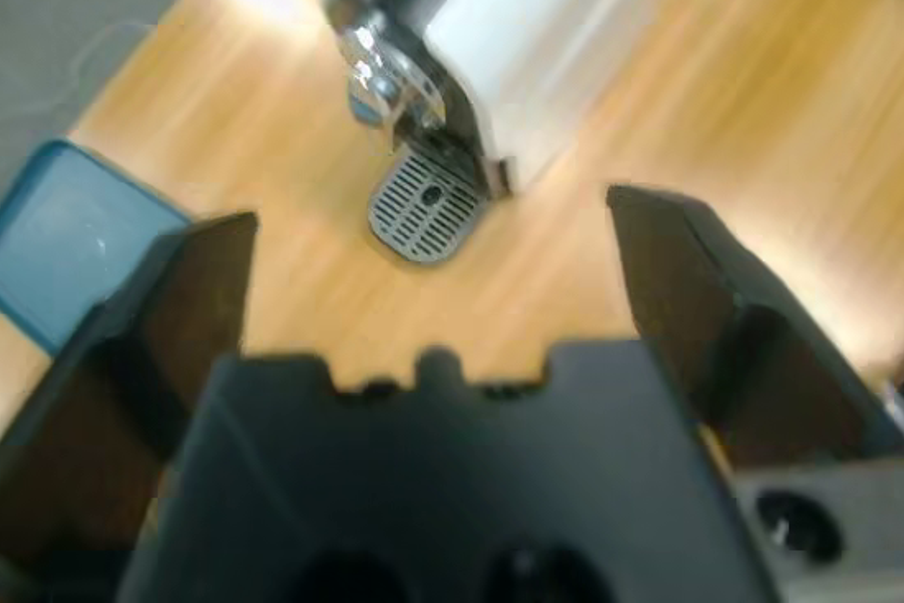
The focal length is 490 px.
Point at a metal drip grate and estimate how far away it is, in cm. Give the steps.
Pixel: (426, 207)
Edges: (384, 180), (462, 240)
Apparent span = √((462 - 384)² + (240 - 180)²) = 98 px
Actual span ≈ 8.0 cm
Distance from the camera = focal length × actual span / apparent span = 490 × 8.0 / 98 = 40.0 cm
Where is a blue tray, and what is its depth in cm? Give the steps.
Pixel: (71, 229)
Edges: (2, 309), (122, 176)
Apparent span = √((122 - 2)² + (309 - 176)²) = 179 px
Actual span ≈ 17.1 cm
Distance from the camera = focal length × actual span / apparent span = 490 × 17.1 / 179 = 46.8 cm
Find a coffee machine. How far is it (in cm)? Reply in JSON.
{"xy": [488, 2], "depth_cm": 19.8}
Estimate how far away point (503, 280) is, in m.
0.380
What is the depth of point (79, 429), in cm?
6.9
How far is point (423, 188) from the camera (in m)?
0.383
